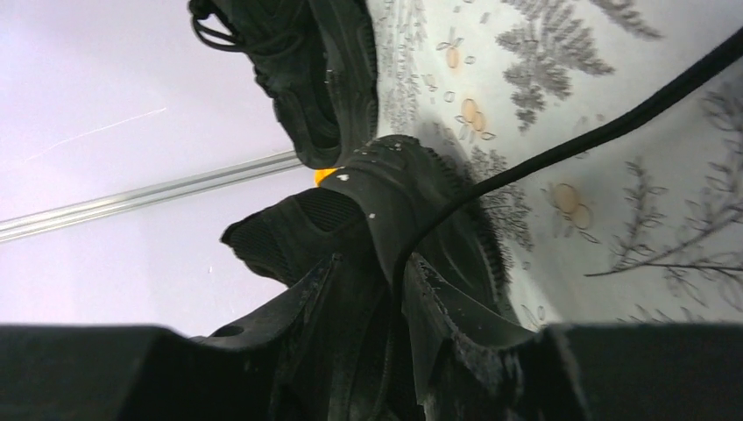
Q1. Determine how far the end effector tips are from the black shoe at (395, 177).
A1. I estimate 1.6 in.

